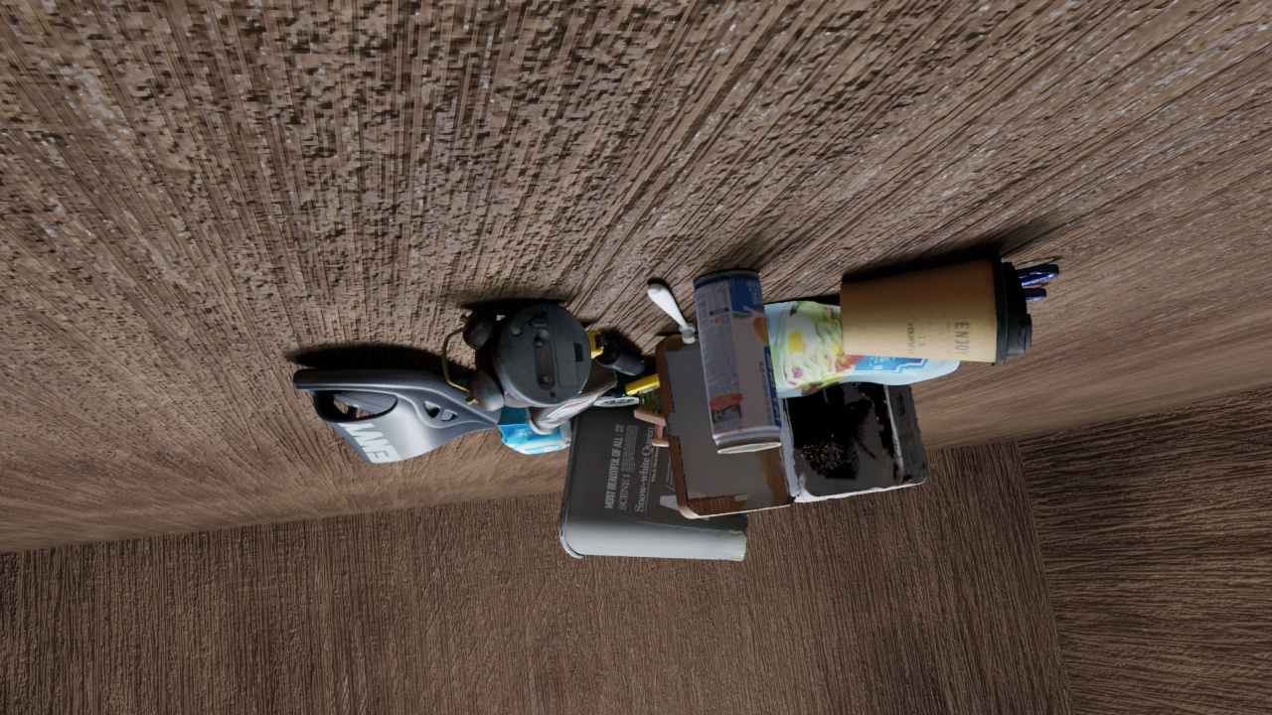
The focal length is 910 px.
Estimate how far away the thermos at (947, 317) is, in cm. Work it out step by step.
Edge pixels: (840, 314), (1028, 314)
Real size across the line of sight ≈ 15.4 cm
Size in the image = 1028 − 840 = 188 px
Depth = focal length × real size / size in the image = 910 × 15.4 / 188 = 74.5 cm
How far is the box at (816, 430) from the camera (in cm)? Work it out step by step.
Edge pixels: (663, 430), (921, 430)
Real size across the line of sight ≈ 25.9 cm
Size in the image = 921 − 663 = 258 px
Depth = focal length × real size / size in the image = 910 × 25.9 / 258 = 91.4 cm
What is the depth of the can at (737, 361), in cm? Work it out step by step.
Edge pixels: (725, 271), (750, 451)
Real size across the line of sight ≈ 14.0 cm
Size in the image = √((750 − 725)² + (451 − 271)²) = 182 px
Depth = focal length × real size / size in the image = 910 × 14.0 / 182 = 70.0 cm
